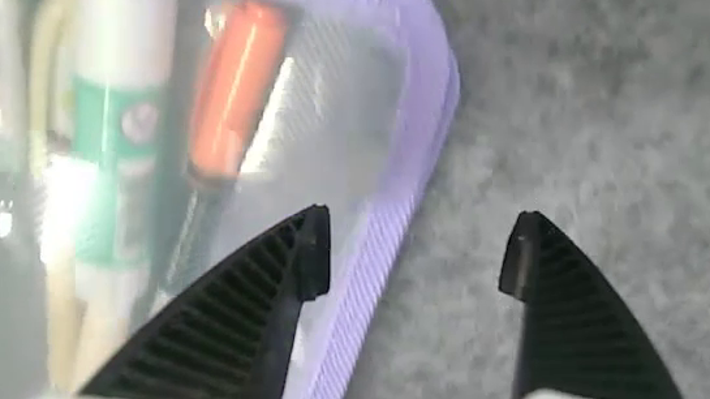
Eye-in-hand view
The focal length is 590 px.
Question: Planning a pinch grasp on the orange cap seen at column 240, row 80: how wide is it?
Answer: Maybe 1.7 centimetres.

Question: What distance separates the pouch seen at column 407, row 158 from the orange cap seen at column 240, row 80?
Answer: About 4.8 centimetres apart.

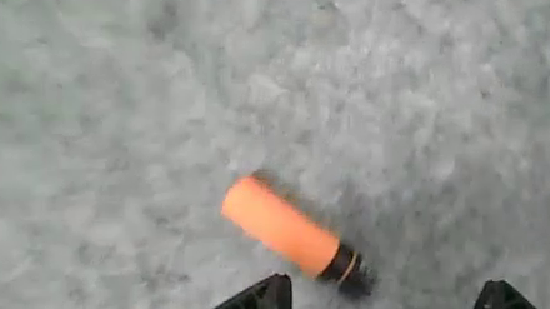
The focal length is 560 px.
Question: Planning a pinch grasp on the orange stick seen at column 286, row 229: how wide is it?
Answer: Maybe 1.0 centimetres.

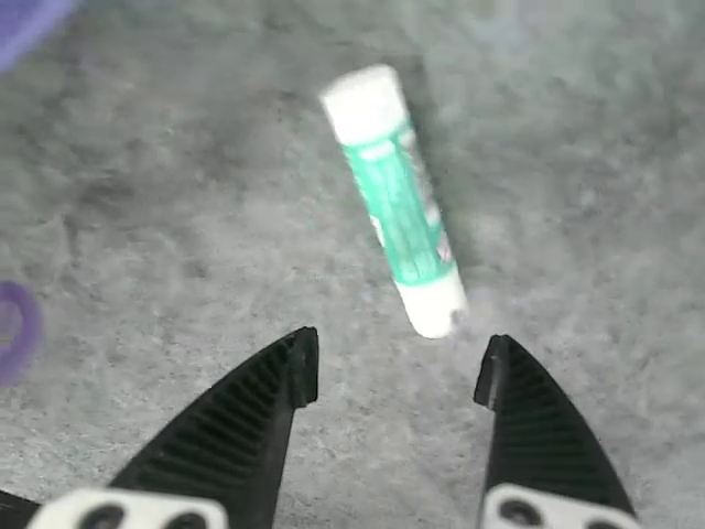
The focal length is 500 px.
Question: Planning a pinch grasp on the green-and-white tube seen at column 396, row 215: how wide is it?
Answer: Maybe 2.0 centimetres.

